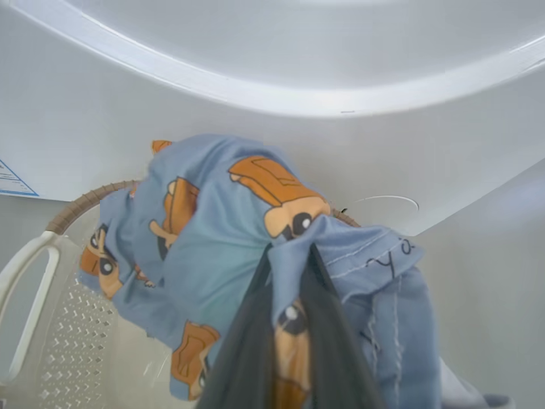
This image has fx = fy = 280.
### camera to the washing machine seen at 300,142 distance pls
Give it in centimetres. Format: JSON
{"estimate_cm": 23.8}

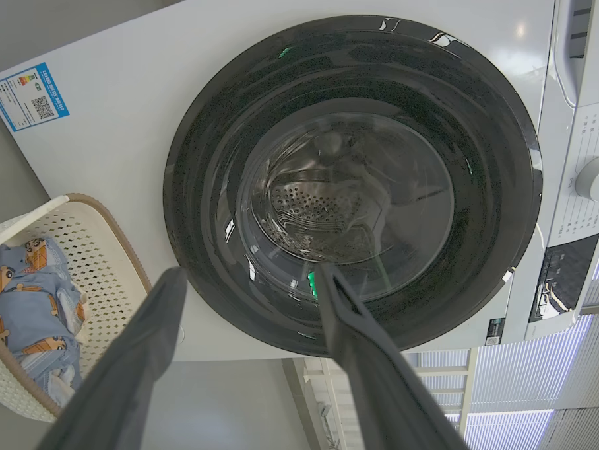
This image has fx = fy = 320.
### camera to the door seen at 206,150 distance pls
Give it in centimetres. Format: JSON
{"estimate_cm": 37.6}

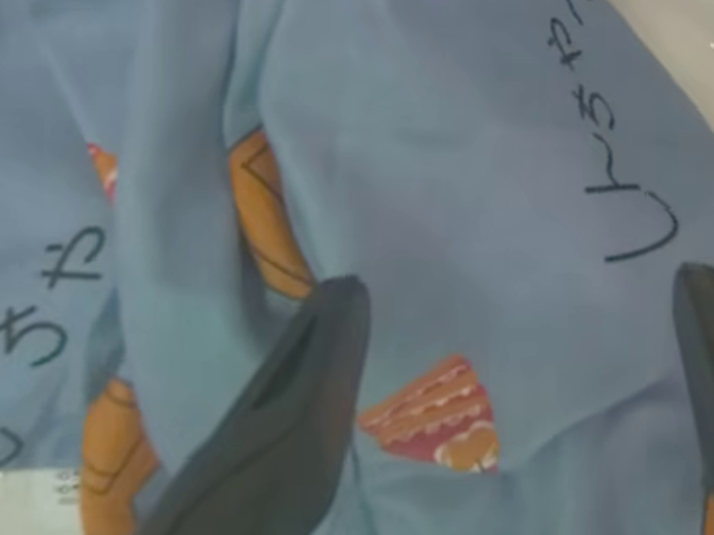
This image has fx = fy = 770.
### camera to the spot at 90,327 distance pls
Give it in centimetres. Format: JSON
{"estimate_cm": 11.9}

